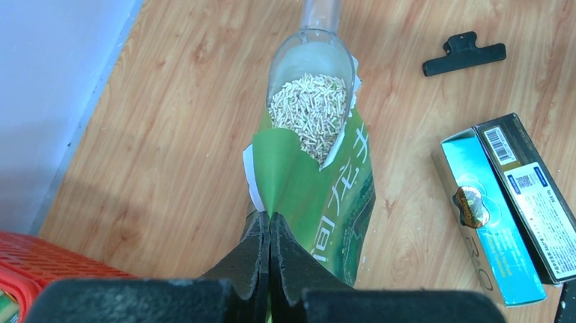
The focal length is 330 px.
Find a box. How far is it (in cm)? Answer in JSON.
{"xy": [502, 262], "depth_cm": 33.6}
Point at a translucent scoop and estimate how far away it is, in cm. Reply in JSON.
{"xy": [312, 54], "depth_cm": 21.1}
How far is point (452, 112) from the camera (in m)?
0.424
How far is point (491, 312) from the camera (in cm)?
3.2
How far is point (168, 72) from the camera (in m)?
0.532
